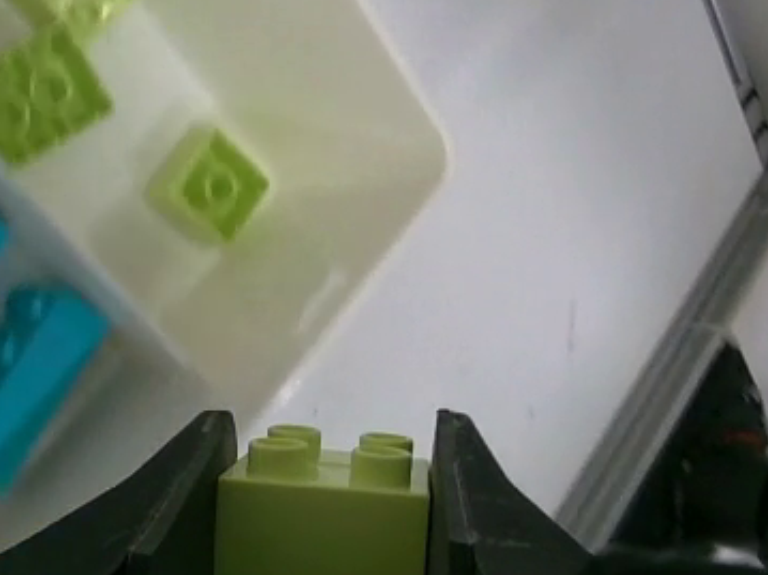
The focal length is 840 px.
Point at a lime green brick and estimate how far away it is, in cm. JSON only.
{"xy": [35, 92], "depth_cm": 25.6}
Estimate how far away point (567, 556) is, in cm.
8.6
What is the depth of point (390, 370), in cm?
39.0
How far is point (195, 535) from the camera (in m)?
0.11
